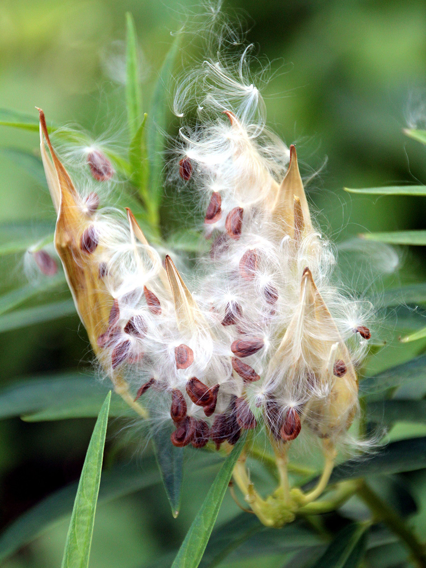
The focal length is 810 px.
Could you estimate how much farther the green leaf near (x=159, y=125) is from the camera than the brown milkweed seed near (x=178, y=406)? Write numbers in words.

four centimetres

Is the distance from the camera to the spot at pixel (x=211, y=402) smaller than the distance from the camera to the spot at pixel (x=381, y=418)? (yes/no)

yes

quick q: the narrow lance-shaped leaf near (x=132, y=77) farther from cam than the spot at pixel (x=85, y=236)? (yes/no)

yes

Determine whether the spot at pixel (x=141, y=472) is located at a distance greater than 40 centimetres from the camera. (yes/no)

no

